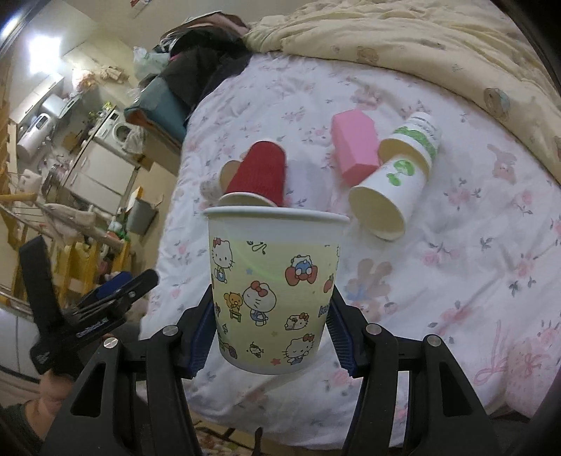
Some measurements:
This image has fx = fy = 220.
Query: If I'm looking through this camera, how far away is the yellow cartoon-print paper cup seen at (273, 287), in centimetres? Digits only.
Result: 7.6
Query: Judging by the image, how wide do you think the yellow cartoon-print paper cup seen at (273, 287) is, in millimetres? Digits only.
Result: 52
